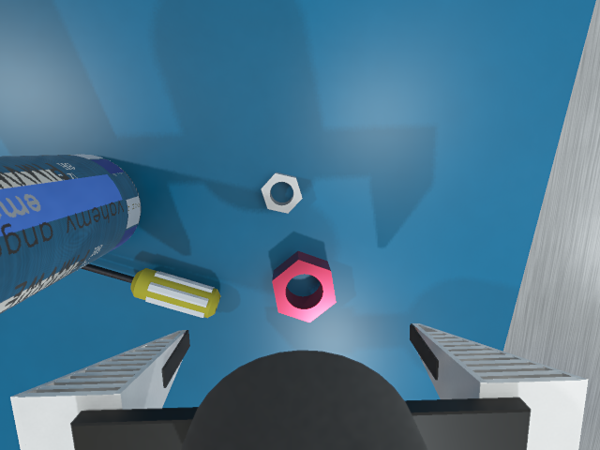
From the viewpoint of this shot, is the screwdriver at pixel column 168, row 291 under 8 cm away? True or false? false
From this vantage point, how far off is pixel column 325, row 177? The z-distance from the camera to pixel column 325, row 177 is 19.1 cm.
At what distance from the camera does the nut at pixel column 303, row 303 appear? The z-distance from the camera to the nut at pixel column 303, row 303 is 19.7 cm.
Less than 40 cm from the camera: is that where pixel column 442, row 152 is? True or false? true
